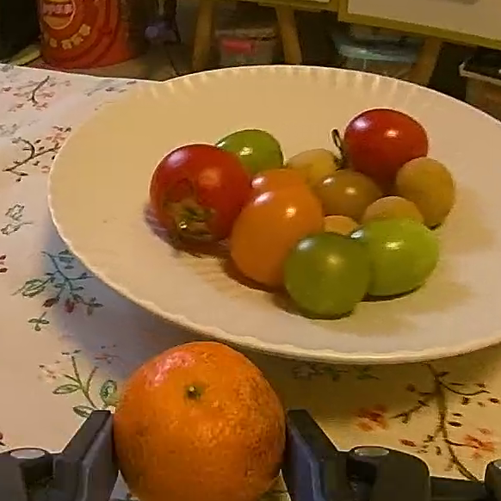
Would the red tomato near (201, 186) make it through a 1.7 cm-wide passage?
nope

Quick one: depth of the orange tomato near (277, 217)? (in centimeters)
The orange tomato near (277, 217) sits about 22.0 cm away.

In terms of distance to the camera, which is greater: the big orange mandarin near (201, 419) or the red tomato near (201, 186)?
The red tomato is further.

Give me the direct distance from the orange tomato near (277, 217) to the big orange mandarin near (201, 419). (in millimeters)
About 111 mm apart.

